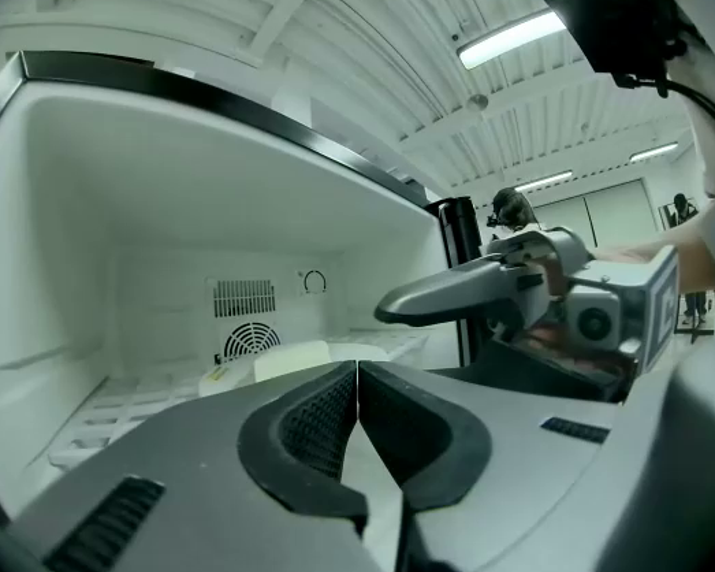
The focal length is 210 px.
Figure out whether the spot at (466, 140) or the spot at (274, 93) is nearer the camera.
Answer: The spot at (274, 93)
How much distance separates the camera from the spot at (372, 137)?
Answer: 2.33 m
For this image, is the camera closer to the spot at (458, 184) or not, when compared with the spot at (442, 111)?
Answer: No
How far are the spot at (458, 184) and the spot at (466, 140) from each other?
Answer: 1.77 m
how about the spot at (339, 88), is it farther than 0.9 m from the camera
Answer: Yes
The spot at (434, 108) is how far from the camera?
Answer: 2.15 m
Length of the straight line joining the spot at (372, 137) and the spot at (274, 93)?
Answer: 1.38 m
